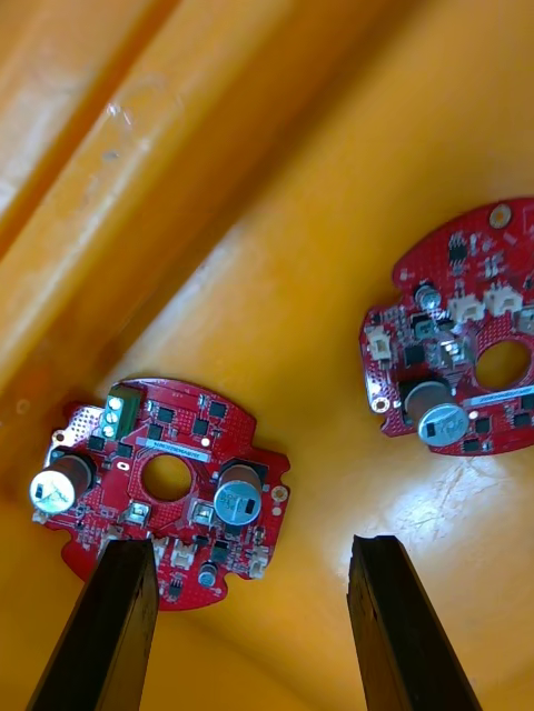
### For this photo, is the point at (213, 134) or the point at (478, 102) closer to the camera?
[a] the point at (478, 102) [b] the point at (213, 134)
[b]

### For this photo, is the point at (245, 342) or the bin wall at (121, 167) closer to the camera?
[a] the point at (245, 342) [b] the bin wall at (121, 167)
[b]

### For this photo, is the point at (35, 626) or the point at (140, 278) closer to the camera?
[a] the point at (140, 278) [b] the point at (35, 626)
[a]

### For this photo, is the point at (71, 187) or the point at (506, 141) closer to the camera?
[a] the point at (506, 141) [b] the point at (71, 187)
[b]

